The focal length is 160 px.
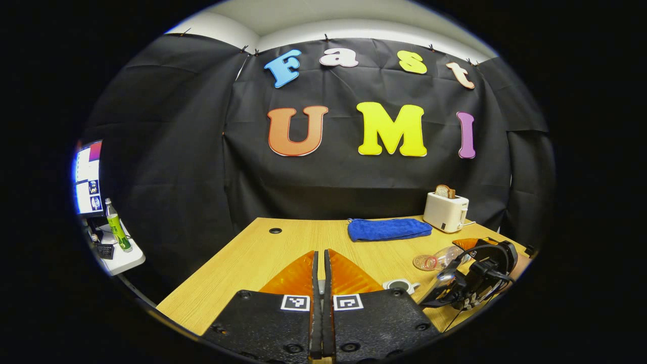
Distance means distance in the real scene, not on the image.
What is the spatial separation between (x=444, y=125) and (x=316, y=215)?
84.8cm

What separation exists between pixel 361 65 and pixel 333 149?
60.4 cm

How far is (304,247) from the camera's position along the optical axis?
48.1 centimetres

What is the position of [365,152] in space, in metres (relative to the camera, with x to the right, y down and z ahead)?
(0.201, -0.159, 0.693)

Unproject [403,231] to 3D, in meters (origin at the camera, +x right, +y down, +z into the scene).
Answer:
(0.306, 0.199, 0.518)

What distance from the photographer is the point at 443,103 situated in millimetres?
592

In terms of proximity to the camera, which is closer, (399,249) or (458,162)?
(399,249)

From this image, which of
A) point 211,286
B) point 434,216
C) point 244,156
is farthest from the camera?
point 244,156

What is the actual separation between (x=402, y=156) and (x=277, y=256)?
68.0cm

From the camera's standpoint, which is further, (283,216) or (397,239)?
(283,216)

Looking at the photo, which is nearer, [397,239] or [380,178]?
[397,239]

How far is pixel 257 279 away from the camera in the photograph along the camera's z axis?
0.977 ft

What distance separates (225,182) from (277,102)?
0.552 m

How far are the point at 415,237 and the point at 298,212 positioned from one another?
1.757 ft

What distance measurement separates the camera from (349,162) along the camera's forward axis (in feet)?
2.306

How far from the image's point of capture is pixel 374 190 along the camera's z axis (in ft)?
2.288

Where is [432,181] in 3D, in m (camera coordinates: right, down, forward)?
(0.547, -0.017, 0.654)

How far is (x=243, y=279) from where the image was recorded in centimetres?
28.7

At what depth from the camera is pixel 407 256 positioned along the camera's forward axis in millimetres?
396

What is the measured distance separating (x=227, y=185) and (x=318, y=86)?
756 millimetres

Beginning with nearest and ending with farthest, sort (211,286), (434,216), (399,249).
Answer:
(211,286) → (399,249) → (434,216)

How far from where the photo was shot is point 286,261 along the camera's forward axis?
1.310 ft

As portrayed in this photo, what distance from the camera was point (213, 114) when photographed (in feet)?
2.031
